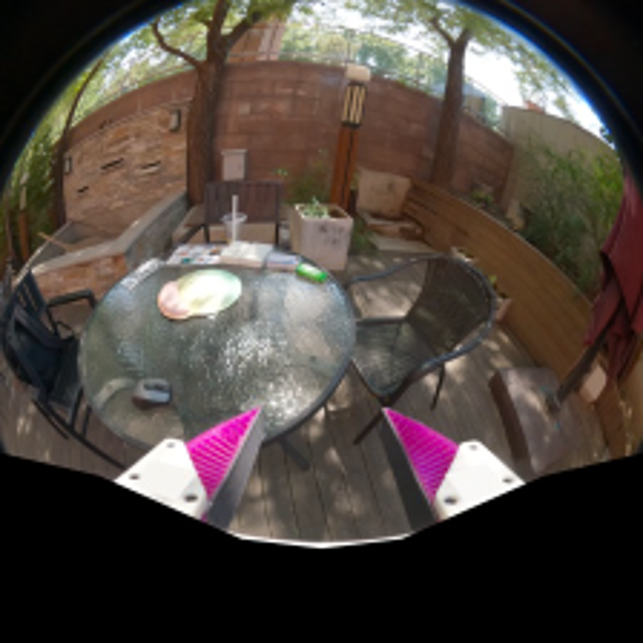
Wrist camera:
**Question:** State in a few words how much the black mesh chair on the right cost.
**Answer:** Can't tell from the photo.

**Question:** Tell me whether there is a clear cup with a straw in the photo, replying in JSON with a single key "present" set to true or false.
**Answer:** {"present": true}

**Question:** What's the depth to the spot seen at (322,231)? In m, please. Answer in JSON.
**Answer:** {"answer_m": 1.95}

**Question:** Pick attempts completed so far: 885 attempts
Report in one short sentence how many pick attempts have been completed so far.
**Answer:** So far, 885 pick attempts have been completed.

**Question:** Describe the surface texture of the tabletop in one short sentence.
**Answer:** The glass tabletop has a bumpy, rippled texture that catches the light.

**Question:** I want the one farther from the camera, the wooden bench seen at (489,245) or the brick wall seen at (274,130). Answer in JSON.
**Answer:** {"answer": "brick wall"}

